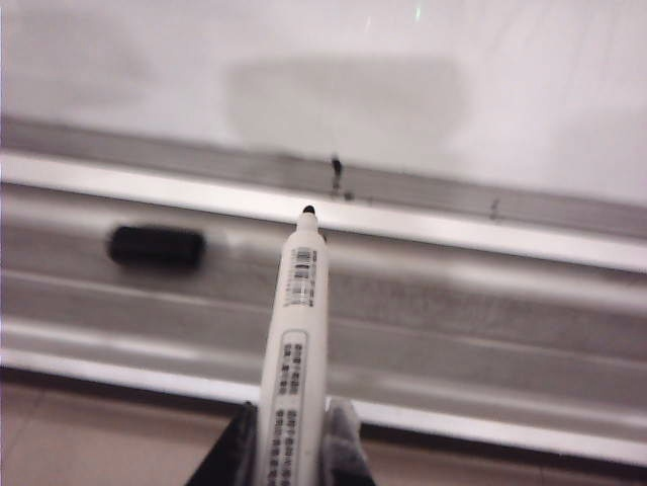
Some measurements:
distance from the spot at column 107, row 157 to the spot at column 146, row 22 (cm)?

6.1 centimetres

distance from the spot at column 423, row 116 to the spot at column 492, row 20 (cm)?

3.6 centimetres

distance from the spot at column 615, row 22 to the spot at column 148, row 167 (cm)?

16.7 centimetres

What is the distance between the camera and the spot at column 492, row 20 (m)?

0.133 metres

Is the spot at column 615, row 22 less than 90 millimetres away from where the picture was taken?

Nope

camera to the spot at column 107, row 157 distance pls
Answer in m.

0.185 metres

